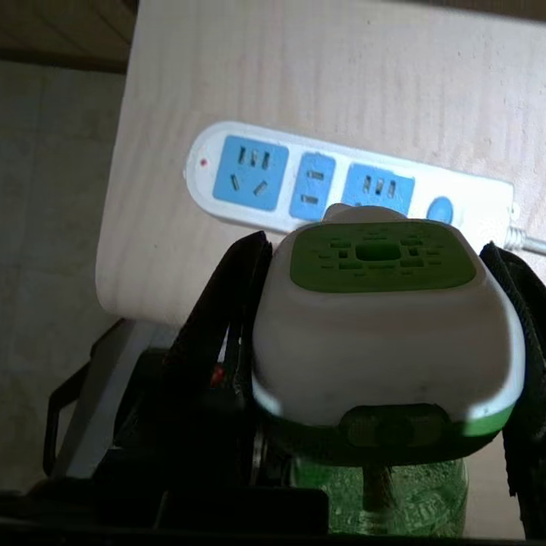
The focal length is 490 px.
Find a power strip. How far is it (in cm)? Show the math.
Pixel: (266, 177)
Edges: (187, 162), (507, 231)
Span in pixels = sqrt((507 - 187)^2 + (231 - 162)^2) = 327 px
True span: about 17.9 cm
Depth = focal length * true span / span in pixels = 490 * 17.9 / 327 = 26.8 cm
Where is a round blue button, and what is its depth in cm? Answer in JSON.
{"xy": [441, 207], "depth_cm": 25.3}
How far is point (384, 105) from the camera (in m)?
0.28
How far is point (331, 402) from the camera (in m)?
0.08
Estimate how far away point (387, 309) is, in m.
0.08
